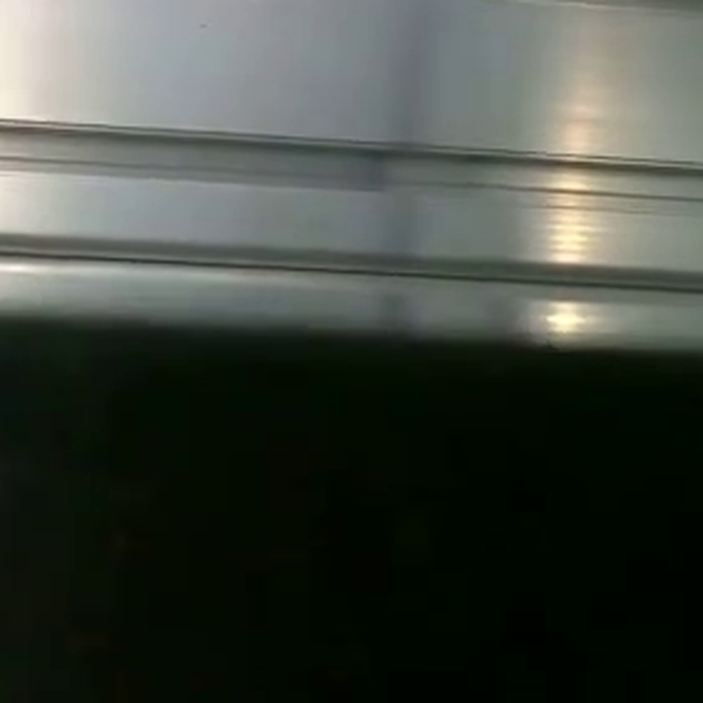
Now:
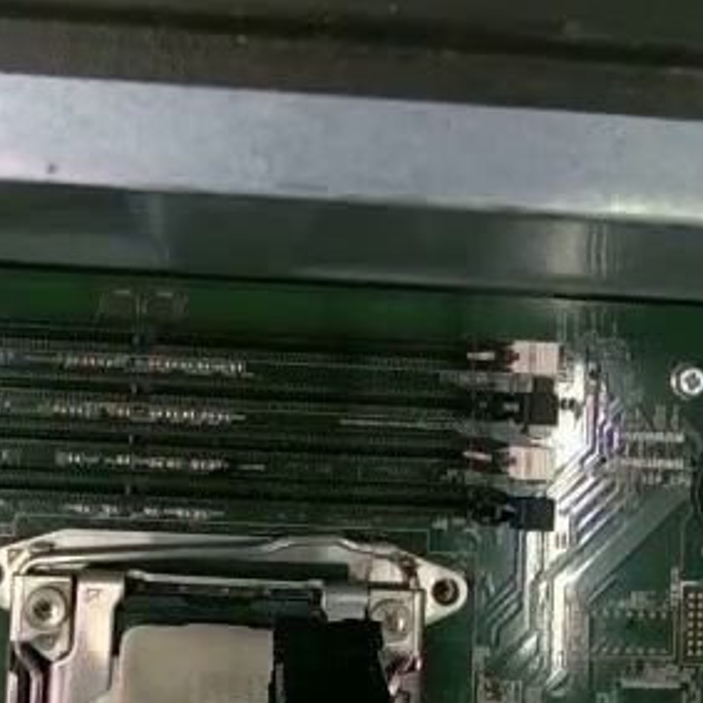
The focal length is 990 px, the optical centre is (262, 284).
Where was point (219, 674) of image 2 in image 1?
out of view
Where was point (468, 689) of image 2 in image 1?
out of view
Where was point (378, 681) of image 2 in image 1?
out of view
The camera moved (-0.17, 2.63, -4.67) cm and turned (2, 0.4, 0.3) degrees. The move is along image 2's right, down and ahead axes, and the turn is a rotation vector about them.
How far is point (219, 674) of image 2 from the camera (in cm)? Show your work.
Same point in image 1: out of view, so can't triangulate
Estimated depth: about 19.4 cm
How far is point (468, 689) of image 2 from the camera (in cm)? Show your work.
Same point in image 1: out of view, so can't triangulate
Estimated depth: about 20.5 cm
